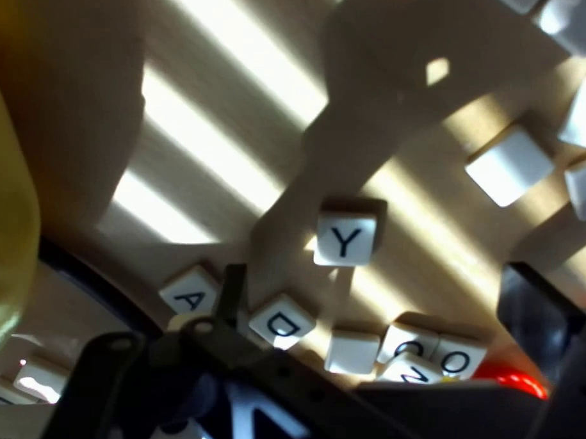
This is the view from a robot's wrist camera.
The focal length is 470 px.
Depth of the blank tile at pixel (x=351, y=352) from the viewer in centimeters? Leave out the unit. 17.8
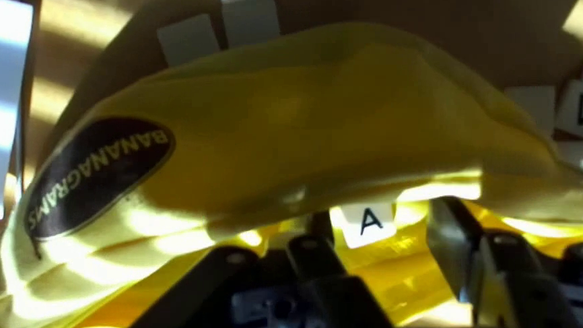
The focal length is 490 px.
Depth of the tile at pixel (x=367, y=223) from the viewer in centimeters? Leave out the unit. 17.3
